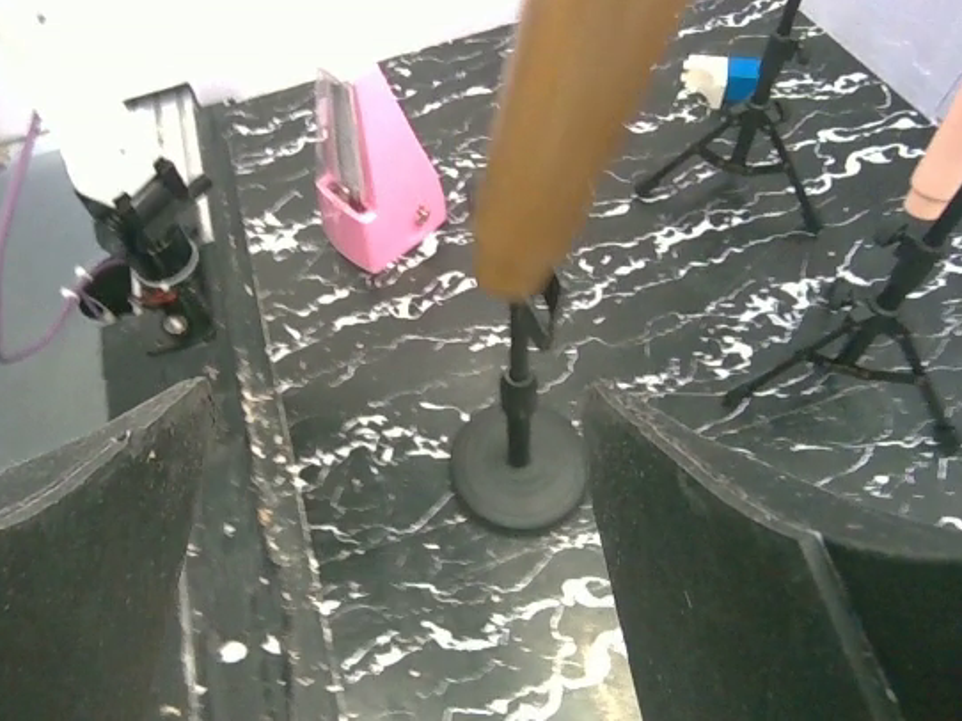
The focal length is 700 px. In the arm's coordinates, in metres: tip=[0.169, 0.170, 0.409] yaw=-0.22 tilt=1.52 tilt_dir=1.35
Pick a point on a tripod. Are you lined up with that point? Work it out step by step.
Tripod: at (920, 254)
Where the gripper would land, going straight down: (483, 693)
Offset right in the image: about 0.293 m
Offset up in the image: about 0.207 m
Image right, in the arm's axes = (cos(yaw), sin(yaw)) = (cos(-0.22), sin(-0.22)) = (0.976, -0.218)
Image up, in the arm's axes = (-sin(yaw), cos(yaw)) = (0.218, 0.976)
Move = offset right * image right + offset up * image up = 0.293 * (0.976, -0.218) + 0.207 * (0.218, 0.976) = (0.331, 0.138) m
Target = tip + move = (0.169, 0.170) + (0.331, 0.138) = (0.500, 0.308) m
Distance to move = sqrt(0.331^2 + 0.138^2) = 0.359 m
Lined up (within 0.02 m)? 0.359 >= 0.02, so no
